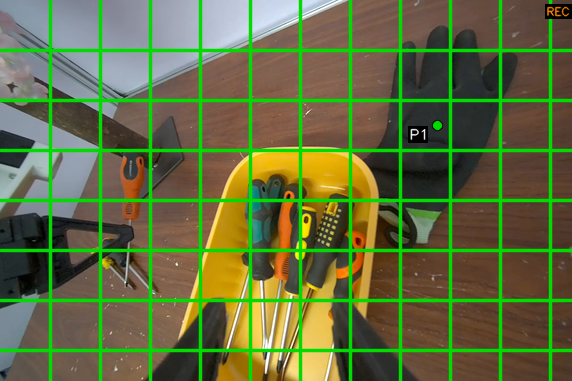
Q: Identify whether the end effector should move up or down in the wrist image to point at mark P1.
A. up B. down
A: A
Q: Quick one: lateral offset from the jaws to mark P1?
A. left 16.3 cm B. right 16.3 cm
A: B
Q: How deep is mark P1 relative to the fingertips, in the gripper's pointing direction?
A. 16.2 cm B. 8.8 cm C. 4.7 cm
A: A
